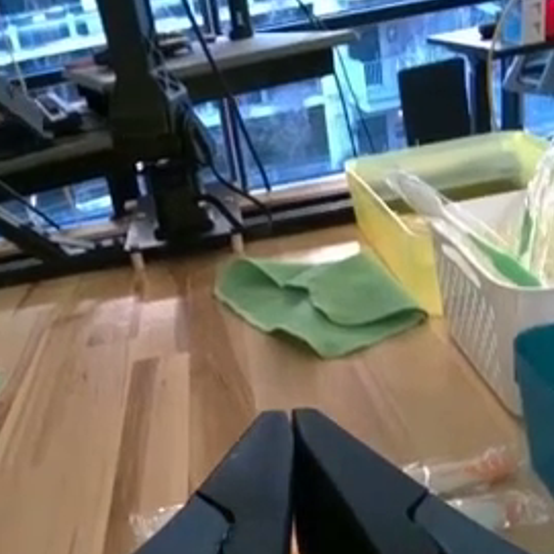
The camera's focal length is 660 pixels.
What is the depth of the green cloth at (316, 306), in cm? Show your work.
True size ≈ 14.8 cm
Edge pixels: (234, 309), (416, 303)
Apparent size = sqrt((416 - 234)^2 + (309 - 303)^2) = 182 px
Depth = focal length * true size / apparent size = 660 * 14.8 / 182 = 53.7 cm
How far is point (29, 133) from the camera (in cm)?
32.8
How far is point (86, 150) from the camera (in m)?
1.05
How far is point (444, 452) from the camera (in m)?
0.36
